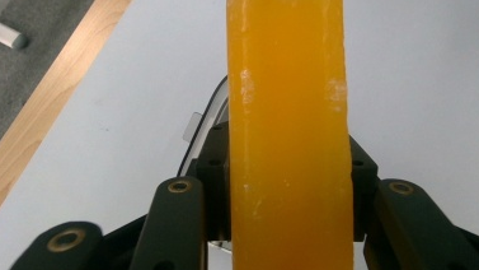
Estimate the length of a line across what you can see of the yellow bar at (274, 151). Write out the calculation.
True span ≈ 3.3 cm
Endpoints: (230, 152), (348, 150)
Span in pixels = √((348 - 230)² + (152 - 150)²) = 118 px
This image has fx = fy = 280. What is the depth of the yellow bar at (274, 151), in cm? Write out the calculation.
Distance from the camera = focal length · true span / span in pixels = 280 · 3.3 / 118 = 7.8 cm
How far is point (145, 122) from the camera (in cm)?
25.5
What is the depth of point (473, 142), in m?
0.22
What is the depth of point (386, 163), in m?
0.22
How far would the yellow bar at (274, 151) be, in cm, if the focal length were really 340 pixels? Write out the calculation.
Distance from the camera = focal length · true span / span in pixels = 340 · 3.3 / 118 = 9.5 cm
